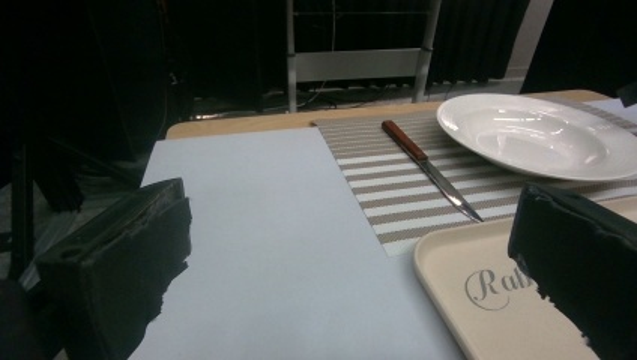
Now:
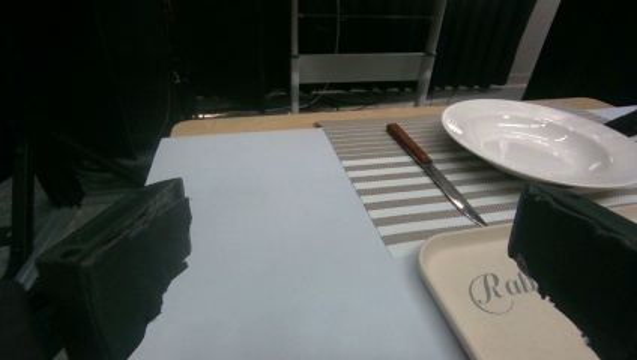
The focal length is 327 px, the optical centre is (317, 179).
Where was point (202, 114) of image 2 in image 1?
[199, 115]
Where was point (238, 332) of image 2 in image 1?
[233, 334]
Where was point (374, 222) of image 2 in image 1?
[370, 221]
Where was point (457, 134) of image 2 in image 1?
[452, 129]
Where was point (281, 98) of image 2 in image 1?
[279, 97]
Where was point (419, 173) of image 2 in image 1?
[415, 170]
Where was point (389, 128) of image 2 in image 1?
[385, 125]
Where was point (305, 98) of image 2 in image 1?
[303, 96]
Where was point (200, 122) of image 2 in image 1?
[196, 123]
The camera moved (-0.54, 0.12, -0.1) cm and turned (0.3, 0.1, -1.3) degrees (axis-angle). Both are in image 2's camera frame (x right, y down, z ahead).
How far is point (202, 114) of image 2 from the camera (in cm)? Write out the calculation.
Match in image 1: (199, 115)
Lens distortion: small
Corrected for the turn = (199, 115) rotated by (-0.3, -0.1, 1.3) degrees = (200, 114)
Parallax in x = 200 − 202 = -2 px, too small to triangulate
Depth ≈ 195.2 cm
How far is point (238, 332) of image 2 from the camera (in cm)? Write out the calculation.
Match in image 1: (233, 334)
Lens distortion: small
Corrected for the turn = (233, 334) rotated by (-0.3, -0.1, 1.3) degrees = (229, 334)
Parallax in x = 229 − 238 = -9 px, too small to triangulate
Depth ≈ 20.4 cm
